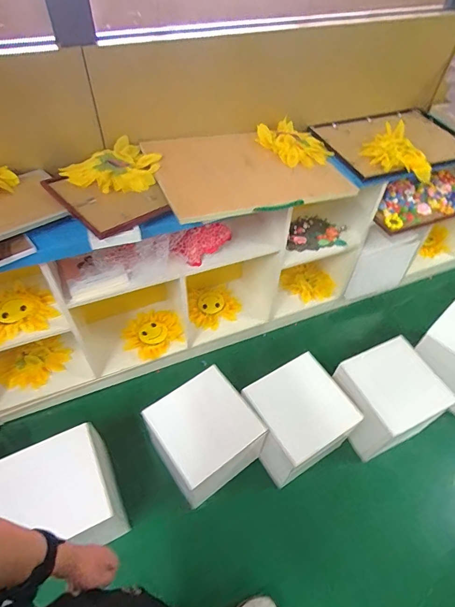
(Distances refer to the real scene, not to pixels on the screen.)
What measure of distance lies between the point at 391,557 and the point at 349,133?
5.126ft

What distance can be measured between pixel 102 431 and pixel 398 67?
194.9 cm

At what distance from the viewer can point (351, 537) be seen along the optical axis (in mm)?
1417

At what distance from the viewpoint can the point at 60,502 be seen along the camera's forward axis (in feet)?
3.58

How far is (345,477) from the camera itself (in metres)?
1.46

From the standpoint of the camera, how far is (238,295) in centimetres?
178.4

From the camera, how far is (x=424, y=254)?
205.4 cm

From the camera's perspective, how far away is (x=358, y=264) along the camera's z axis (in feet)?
5.62

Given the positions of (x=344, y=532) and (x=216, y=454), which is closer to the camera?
(x=216, y=454)

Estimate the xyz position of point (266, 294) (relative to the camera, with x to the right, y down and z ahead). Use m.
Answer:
(0.174, -0.041, 1.675)

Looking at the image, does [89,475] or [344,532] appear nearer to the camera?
[89,475]

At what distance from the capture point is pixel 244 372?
192.8 centimetres

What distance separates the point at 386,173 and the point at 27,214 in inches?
46.80

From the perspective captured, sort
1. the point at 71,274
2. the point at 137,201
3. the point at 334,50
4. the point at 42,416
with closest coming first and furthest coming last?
the point at 137,201
the point at 71,274
the point at 334,50
the point at 42,416

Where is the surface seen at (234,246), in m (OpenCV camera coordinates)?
(0.024, -0.206, 1.348)

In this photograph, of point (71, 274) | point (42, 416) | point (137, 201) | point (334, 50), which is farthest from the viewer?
point (42, 416)

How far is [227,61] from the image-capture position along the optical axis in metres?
1.30

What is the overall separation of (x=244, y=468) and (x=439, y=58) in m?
1.77

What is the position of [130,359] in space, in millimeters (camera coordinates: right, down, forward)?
(-415, 241, 1605)

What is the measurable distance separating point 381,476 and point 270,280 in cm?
89.1

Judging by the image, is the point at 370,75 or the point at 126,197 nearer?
the point at 126,197

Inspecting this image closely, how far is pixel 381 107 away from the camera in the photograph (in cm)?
161.7

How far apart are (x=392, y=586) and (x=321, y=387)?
76.8cm
